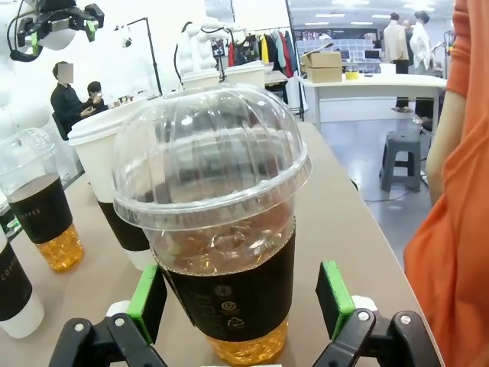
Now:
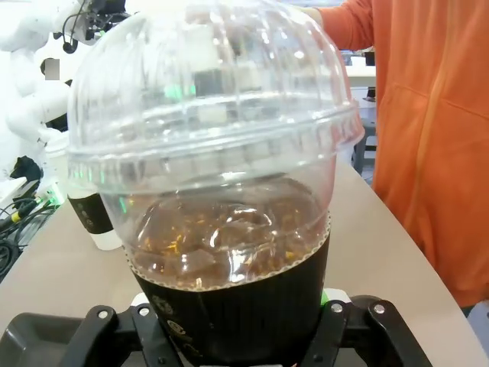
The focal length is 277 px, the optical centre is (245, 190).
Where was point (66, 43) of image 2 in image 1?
[13, 50]
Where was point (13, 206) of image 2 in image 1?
out of view
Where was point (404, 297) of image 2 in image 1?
out of view
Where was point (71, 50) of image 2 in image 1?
[25, 58]
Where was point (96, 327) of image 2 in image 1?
on the gripper
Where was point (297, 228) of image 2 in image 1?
moved
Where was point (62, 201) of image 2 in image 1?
hidden
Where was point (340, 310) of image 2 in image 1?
on the gripper
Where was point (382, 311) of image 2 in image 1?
on the gripper
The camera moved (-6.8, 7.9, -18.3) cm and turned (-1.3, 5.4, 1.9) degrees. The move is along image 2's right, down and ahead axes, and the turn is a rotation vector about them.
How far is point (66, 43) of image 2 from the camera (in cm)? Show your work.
Match in image 1: (13, 50)
Lens distortion: too large to triangulate
Depth ≈ 47.1 cm
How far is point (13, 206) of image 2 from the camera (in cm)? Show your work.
Match in image 1: out of view, so can't triangulate
Depth ≈ 83.2 cm
